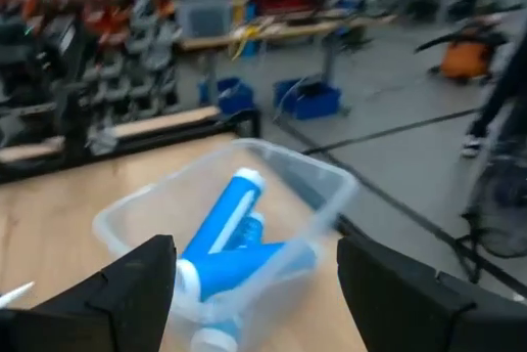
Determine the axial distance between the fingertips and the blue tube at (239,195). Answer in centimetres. around 30.8 centimetres
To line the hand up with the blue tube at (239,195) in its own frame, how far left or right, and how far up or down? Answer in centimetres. 0.8 centimetres right and 10.9 centimetres down
